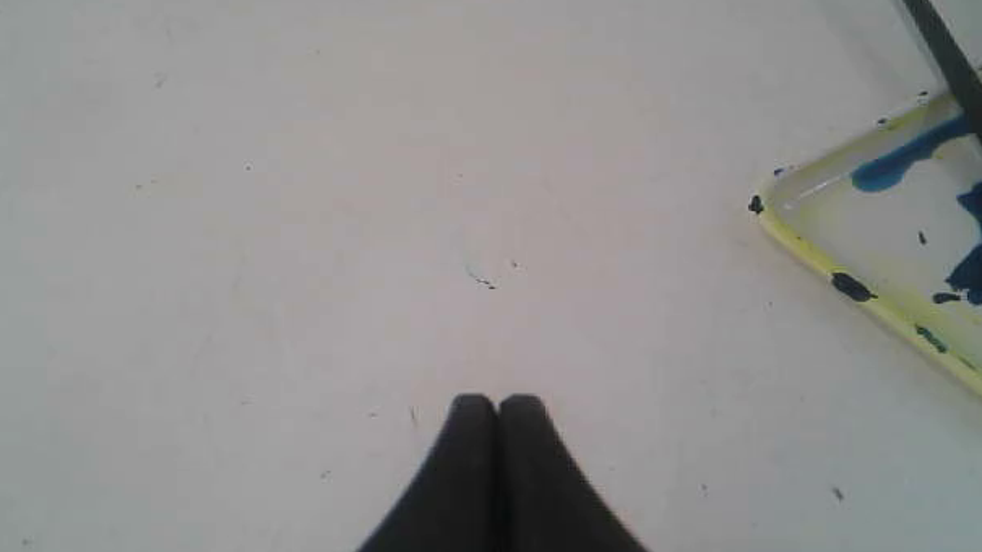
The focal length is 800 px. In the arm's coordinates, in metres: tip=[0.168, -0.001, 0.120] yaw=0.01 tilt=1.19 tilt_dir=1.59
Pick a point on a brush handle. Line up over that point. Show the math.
Brush handle: at (927, 25)
Where the gripper would land: below the image
Offset right in the image ~ 0.223 m
Offset up in the image ~ 0.315 m
Image right, in the arm's axes = (cos(yaw), sin(yaw)) = (cos(0.01), sin(0.01)) = (1.000, 0.010)
Image up, in the arm's axes = (-sin(yaw), cos(yaw)) = (-0.010, 1.000)
Move = offset right * image right + offset up * image up = 0.223 * (1.000, 0.010) + 0.315 * (-0.010, 1.000) = (0.220, 0.317) m
Target = tip + move = (0.168, -0.001) + (0.220, 0.317) = (0.388, 0.316) m
Distance to move = sqrt(0.220**2 + 0.317**2) = 0.386 m
Lined up before moving (within 0.02 m)? 0.386 >= 0.02, so no
